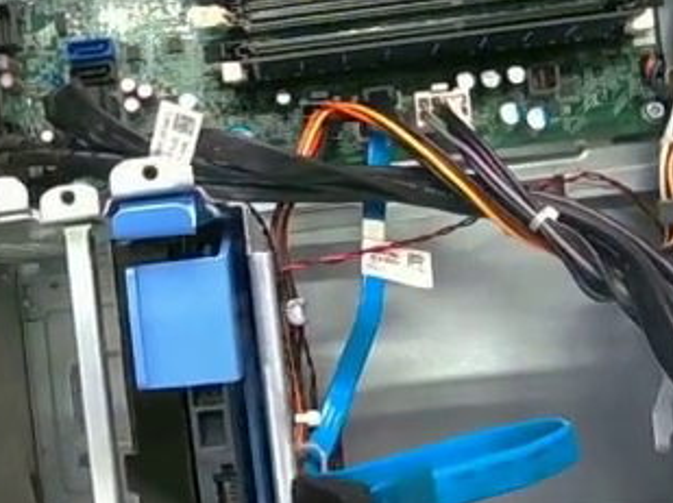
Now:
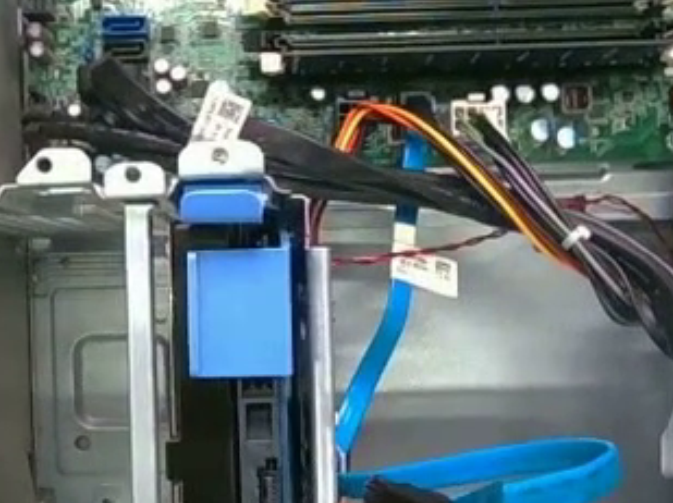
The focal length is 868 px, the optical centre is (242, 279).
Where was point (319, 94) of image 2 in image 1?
[284, 98]
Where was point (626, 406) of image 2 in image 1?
[625, 383]
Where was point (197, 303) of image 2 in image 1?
[138, 317]
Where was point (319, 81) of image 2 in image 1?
[284, 86]
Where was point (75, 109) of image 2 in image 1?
[48, 136]
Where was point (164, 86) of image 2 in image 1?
[132, 104]
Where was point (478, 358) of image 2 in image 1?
[471, 346]
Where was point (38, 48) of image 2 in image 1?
[7, 79]
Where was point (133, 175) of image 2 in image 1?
[68, 198]
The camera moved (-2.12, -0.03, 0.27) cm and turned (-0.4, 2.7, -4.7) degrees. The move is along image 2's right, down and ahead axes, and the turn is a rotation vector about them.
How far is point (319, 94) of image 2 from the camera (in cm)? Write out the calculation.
Same point in image 1: (284, 98)
Lens distortion: small
Corrected for the turn = (284, 98) rotated by (0.4, -2.7, 4.7) degrees = (258, 94)
Disparity in x = 258 - 319 = -61 px
Pixels from centre = 258 - 242 = 16 px
Depth = (focal length · move right - pixels from centre · move ahead) / disparity = (868 · (-2.12) - 16 · 0.27) / (-61) = (-1840.16 - 4.32) / (-61) = -1844.48 / (-61) = 30.2 cm
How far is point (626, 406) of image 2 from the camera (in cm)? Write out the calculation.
Same point in image 1: (625, 383)
Lens distortion: small
Corrected for the turn = (625, 383) rotated by (0.4, -2.7, 4.7) degrees = (568, 404)
Disparity in x = 568 - 626 = -58 px
Pixels from centre = 568 - 242 = 326 px
Depth = (focal length · move right - pixels from centre · move ahead) / disparity = (868 · (-2.12) - 326 · 0.27) / (-58) = (-1840.16 - 88.02) / (-58) = -1928.18 / (-58) = 33.2 cm
